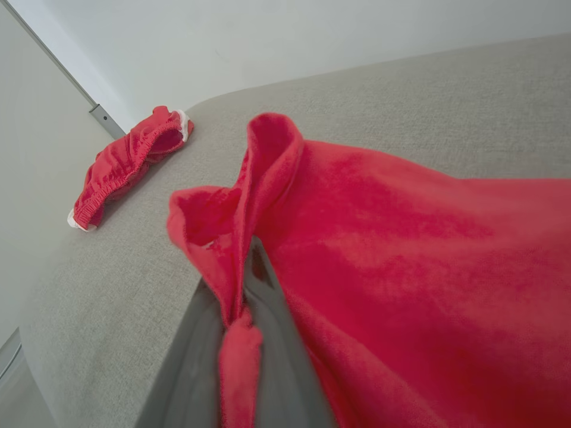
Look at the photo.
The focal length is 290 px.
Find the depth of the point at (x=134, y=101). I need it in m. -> 0.934 m
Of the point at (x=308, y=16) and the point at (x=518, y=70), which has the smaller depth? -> The point at (x=518, y=70)
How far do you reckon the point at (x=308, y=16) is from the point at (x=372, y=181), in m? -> 0.442 m
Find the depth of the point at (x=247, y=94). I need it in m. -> 0.430 m
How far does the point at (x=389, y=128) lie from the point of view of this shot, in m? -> 0.226 m
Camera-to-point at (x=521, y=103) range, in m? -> 0.192 m
